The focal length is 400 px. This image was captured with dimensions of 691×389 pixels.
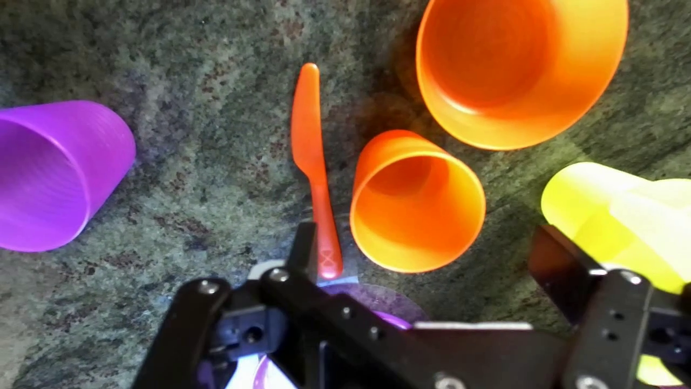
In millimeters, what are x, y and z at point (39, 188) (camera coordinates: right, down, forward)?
(-198, -5, 253)

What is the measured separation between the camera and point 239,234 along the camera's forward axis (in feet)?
1.044

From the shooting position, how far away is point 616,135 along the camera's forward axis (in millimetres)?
301

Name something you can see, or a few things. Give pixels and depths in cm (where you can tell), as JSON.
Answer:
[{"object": "orange cup", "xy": [418, 210], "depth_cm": 28.9}, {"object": "tall yellow-green cup", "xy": [609, 215]}, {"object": "orange bowl", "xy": [518, 59], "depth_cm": 26.9}, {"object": "purple cup", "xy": [59, 173], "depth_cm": 27.0}, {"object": "orange knife", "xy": [319, 161], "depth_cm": 29.2}]

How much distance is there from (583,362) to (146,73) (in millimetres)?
283

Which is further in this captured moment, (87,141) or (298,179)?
(298,179)

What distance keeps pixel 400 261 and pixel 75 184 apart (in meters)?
0.227

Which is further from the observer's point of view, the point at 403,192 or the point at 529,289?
the point at 529,289

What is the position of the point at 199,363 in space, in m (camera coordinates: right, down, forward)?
(-0.031, 0.034, 0.082)

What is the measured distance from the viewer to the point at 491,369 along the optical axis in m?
0.083

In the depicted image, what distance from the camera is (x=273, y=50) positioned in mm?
261

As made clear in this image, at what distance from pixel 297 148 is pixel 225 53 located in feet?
0.258

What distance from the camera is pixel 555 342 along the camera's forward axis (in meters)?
0.091

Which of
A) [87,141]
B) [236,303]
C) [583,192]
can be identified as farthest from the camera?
[583,192]

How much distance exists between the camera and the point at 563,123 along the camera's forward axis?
0.804 ft

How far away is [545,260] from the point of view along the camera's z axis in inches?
5.83

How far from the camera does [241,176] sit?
297mm

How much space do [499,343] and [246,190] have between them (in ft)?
0.796
